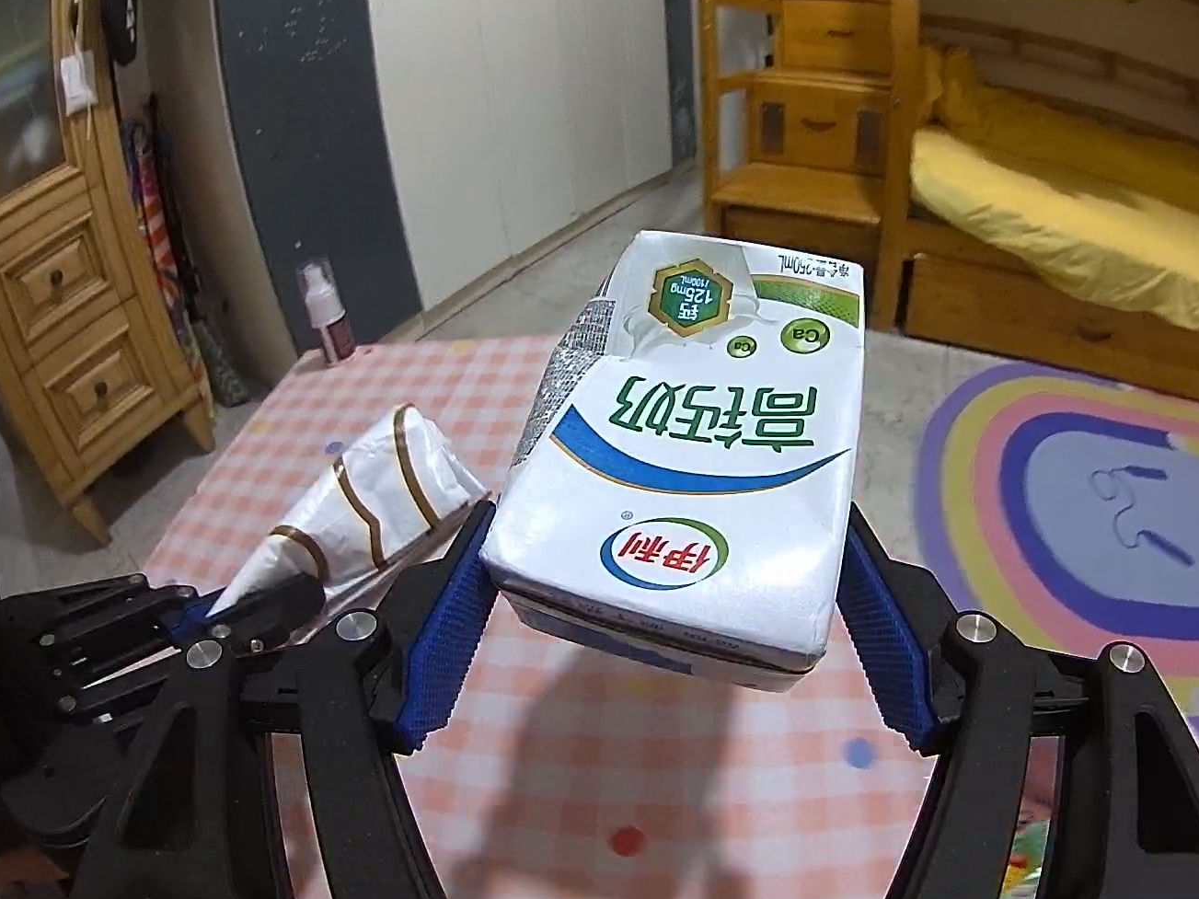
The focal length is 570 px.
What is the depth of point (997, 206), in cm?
101.8
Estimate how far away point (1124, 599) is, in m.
0.600
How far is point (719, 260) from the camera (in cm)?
15.3
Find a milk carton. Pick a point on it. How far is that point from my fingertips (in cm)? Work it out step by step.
Where the fingertips would meet: at (670, 527), depth ≈ 12.9 cm
Milk carton: at (696, 443), depth ≈ 11.8 cm
Ahead = object depth - fingertip depth = 11.8 - 12.9 = -1.1 cm
Right of the fingertips ≈ 0.5 cm
Down from the fingertips ≈ -2.1 cm
Straight-line distance = √(ahead² + right² + down²) = √((-1.1)² + 0.5² + (-2.1)²) = 2.4 cm
